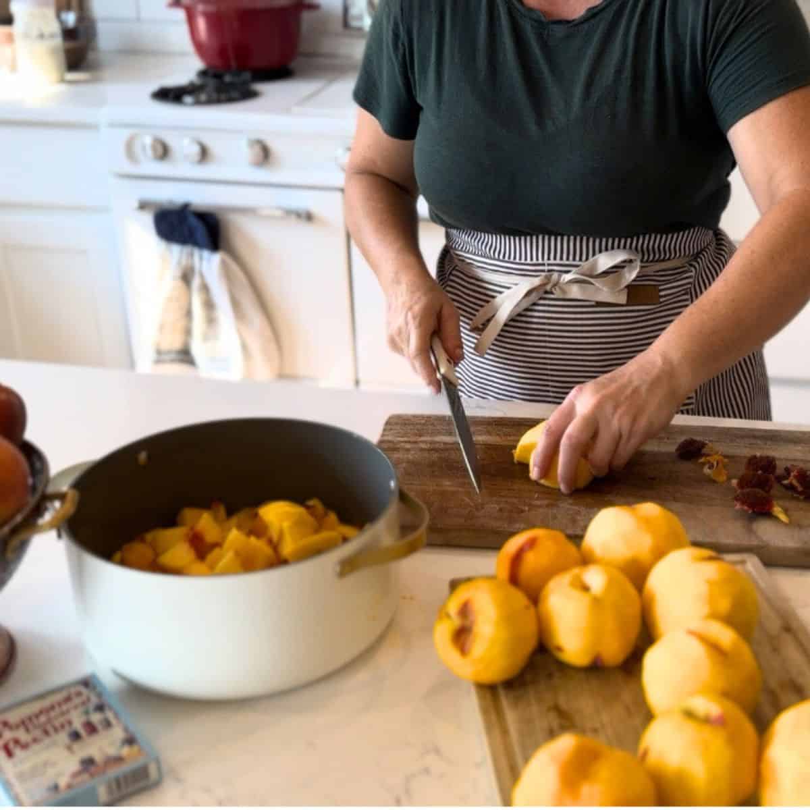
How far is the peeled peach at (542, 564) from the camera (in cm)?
68.5
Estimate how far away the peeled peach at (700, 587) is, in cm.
63.4
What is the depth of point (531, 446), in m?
0.911
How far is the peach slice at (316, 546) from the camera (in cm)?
68.3
